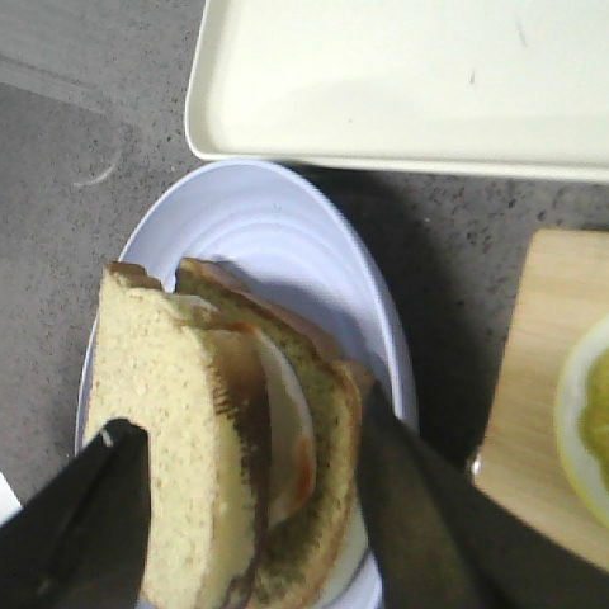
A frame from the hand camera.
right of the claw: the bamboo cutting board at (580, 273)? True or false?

True

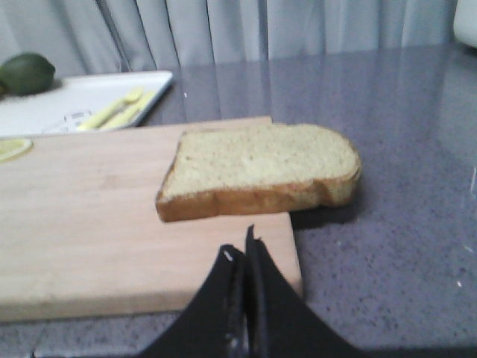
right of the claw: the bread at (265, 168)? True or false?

True

